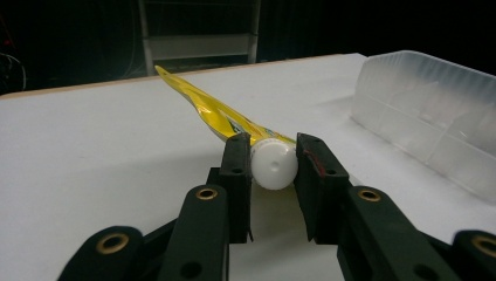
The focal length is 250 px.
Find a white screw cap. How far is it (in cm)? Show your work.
Location: (274, 160)
Edge pixels: (274, 138), (274, 189)
Size in pixels = 189 - 138 = 51 px
True size ≈ 2.1 cm
Depth = focal length * true size / size in pixels = 250 * 2.1 / 51 = 10.3 cm
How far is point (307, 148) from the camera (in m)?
0.095
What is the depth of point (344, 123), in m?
0.394
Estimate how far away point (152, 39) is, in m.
1.588
